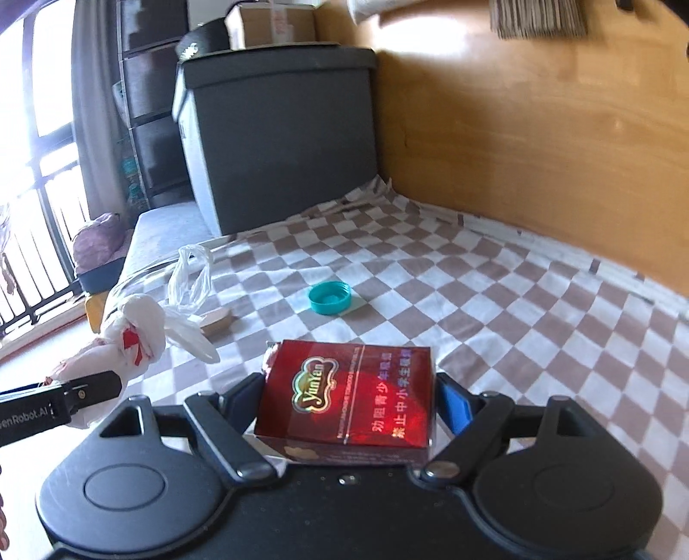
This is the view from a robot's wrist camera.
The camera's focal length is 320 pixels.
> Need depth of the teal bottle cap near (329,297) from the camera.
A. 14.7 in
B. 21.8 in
A.
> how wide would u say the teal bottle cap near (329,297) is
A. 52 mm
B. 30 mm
A.
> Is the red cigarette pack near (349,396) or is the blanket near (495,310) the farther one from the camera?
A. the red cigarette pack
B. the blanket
B.
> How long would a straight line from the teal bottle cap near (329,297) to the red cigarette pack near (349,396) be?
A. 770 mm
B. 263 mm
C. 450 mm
B.
